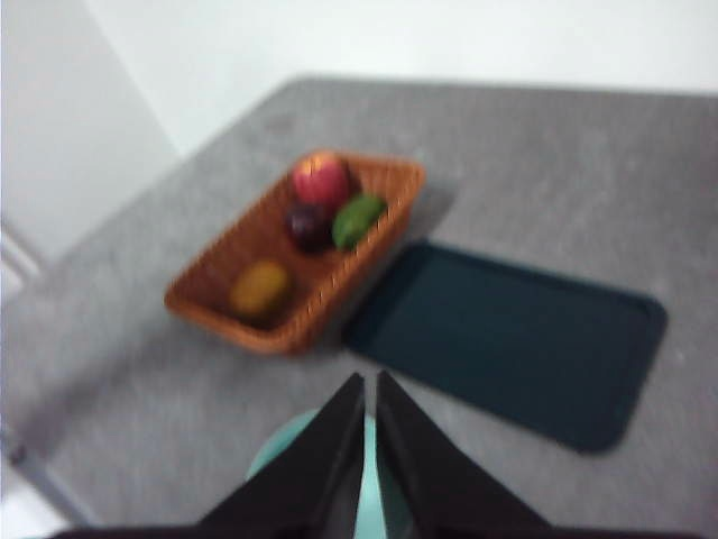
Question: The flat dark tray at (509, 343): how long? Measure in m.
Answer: 0.264

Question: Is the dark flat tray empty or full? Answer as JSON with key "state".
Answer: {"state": "empty"}

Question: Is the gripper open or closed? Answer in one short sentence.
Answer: The gripper is closed or nearly closed.

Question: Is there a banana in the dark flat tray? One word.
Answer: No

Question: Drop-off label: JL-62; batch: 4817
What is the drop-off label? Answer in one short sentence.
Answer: The drop-off label is JL-62.

